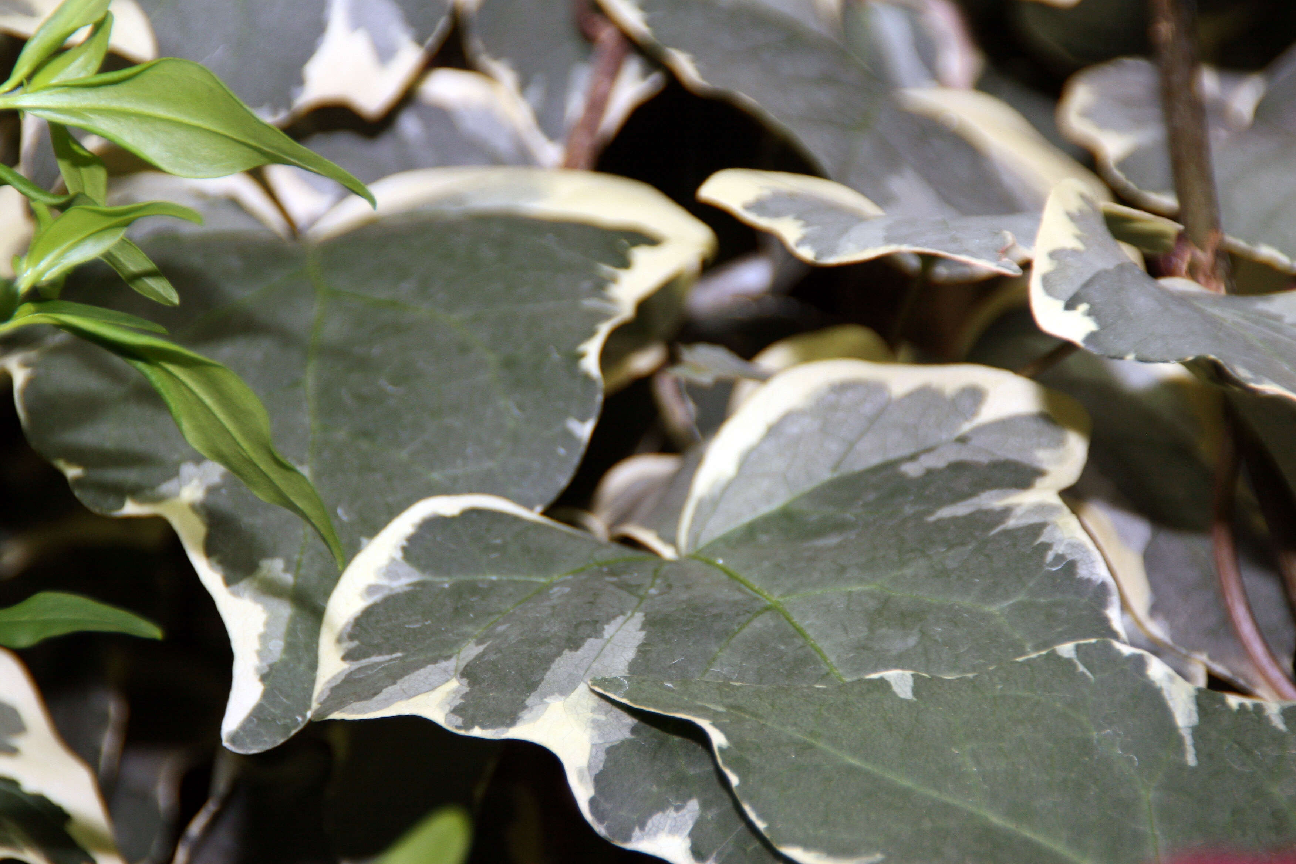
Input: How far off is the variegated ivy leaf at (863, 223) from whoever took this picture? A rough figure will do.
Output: 17 centimetres.
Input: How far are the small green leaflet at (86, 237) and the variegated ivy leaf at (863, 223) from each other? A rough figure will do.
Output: 11 centimetres.
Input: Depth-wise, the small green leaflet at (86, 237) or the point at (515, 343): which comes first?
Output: The small green leaflet at (86, 237).
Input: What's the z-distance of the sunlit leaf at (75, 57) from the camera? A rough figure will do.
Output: 13 centimetres.
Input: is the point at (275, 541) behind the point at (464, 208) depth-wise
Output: No.
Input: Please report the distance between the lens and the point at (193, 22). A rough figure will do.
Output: 20 centimetres.
